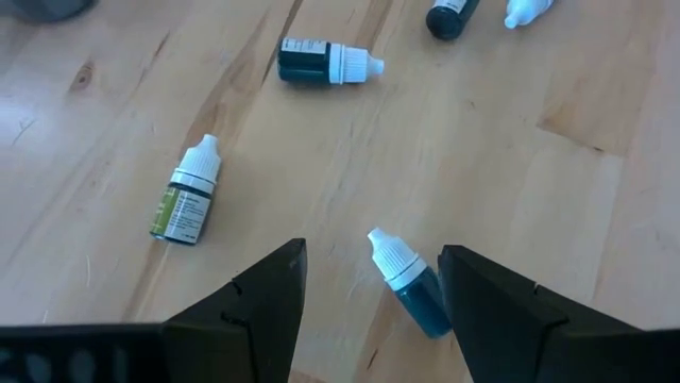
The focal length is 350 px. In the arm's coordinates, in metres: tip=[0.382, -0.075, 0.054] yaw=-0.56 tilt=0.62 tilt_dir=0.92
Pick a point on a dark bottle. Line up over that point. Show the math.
Dark bottle: at (323, 61)
Where the gripper would land: (359, 264)
Gap right in the picture ≈ -0.017 m
Gap up in the picture ≈ 0.086 m
Picture right, in the arm's axes = (cos(yaw), sin(yaw)) = (cos(-0.56), sin(-0.56)) = (0.847, -0.531)
Picture up, in the arm's axes = (-sin(yaw), cos(yaw)) = (0.531, 0.847)
Move = gap right × picture right + gap up × picture up = -0.017 × (0.847, -0.531) + 0.086 × (0.531, 0.847) = (0.031, 0.082) m
New position = tip + move = (0.382, -0.075) + (0.031, 0.082) = (0.413, 0.007) m
Length of the move = √(0.031² + 0.082²) = 0.088 m
Lined up before moving (within 0.02 m)? 0.088 ≥ 0.02, so no
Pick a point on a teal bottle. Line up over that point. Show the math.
Teal bottle: at (409, 286)
Where the gripper would land: (359, 264)
Gap right in the picture ≈ 0.018 m
Gap up in the picture ≈ -0.010 m
Picture right, in the arm's axes = (cos(yaw), sin(yaw)) = (cos(-0.56), sin(-0.56)) = (0.847, -0.531)
Picture up, in the arm's axes = (-sin(yaw), cos(yaw)) = (0.531, 0.847)
Move = gap right × picture right + gap up × picture up = 0.018 × (0.847, -0.531) + (-0.010) × (0.531, 0.847) = (0.010, -0.018) m
New position = tip + move = (0.382, -0.075) + (0.010, -0.018) = (0.392, -0.093) m
Length of the move = √(0.010² + (-0.018)²) = 0.021 m
Lined up before moving (within 0.02 m)? 0.021 ≥ 0.02, so no
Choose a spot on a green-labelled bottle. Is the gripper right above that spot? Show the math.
Green-labelled bottle: at (187, 194)
Where the gripper would land: (359, 264)
Gap right in the picture ≈ -0.072 m
Gap up in the picture ≈ 0.026 m
Picture right, in the arm's axes = (cos(yaw), sin(yaw)) = (cos(-0.56), sin(-0.56)) = (0.847, -0.531)
Picture up, in the arm's axes = (-sin(yaw), cos(yaw)) = (0.531, 0.847)
Move = gap right × picture right + gap up × picture up = -0.072 × (0.847, -0.531) + 0.026 × (0.531, 0.847) = (-0.047, 0.060) m
New position = tip + move = (0.382, -0.075) + (-0.047, 0.060) = (0.335, -0.015) m
Length of the move = √((-0.047)² + 0.060²) = 0.076 m
Lined up (within 0.02 m)? 0.076 ≥ 0.02, so no
